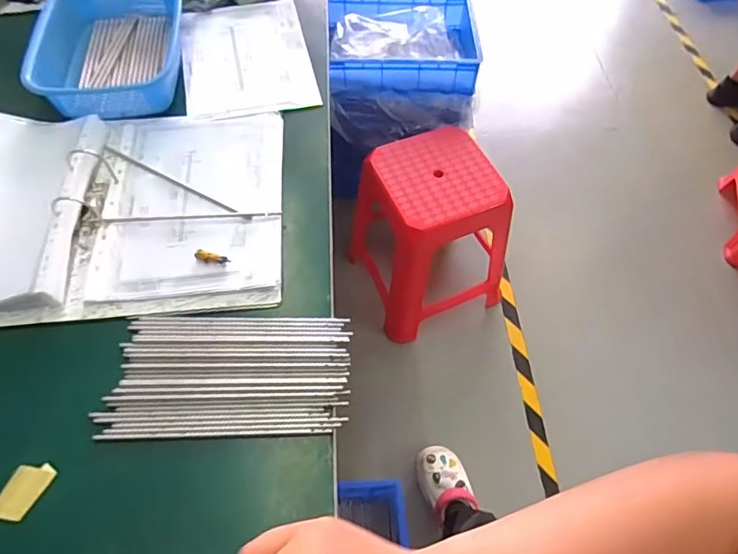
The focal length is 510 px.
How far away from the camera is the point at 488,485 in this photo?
45.29 inches

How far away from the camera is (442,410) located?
4.009ft

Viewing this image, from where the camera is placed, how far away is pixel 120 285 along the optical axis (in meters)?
0.656

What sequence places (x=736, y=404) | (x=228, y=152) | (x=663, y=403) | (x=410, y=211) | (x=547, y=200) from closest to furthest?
(x=228, y=152)
(x=410, y=211)
(x=736, y=404)
(x=663, y=403)
(x=547, y=200)

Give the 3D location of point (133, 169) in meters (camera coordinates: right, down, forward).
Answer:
(-0.326, -0.150, 0.743)

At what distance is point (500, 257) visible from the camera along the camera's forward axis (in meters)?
1.237

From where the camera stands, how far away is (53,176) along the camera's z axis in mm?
730

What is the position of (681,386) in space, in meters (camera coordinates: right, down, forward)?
(1.045, 0.364, 1.640)

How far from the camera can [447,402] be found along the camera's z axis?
4.053ft

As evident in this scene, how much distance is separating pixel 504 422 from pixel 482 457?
10.7 centimetres

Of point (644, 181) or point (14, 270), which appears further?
point (644, 181)

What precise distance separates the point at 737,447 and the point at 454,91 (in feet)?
4.528

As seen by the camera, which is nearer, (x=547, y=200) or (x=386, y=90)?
(x=386, y=90)

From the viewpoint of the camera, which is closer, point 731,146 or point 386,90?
point 386,90

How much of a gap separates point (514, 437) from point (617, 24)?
6.117ft

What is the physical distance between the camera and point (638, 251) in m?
1.734

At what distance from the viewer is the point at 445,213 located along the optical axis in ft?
3.553

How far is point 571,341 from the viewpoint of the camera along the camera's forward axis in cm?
197.7

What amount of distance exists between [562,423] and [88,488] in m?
1.798

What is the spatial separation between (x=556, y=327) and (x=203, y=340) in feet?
5.629

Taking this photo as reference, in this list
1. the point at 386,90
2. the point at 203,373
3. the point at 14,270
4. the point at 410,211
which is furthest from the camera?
the point at 386,90

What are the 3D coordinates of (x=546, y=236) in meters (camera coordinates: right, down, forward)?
(0.738, -0.168, 2.079)

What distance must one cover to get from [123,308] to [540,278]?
1792 mm
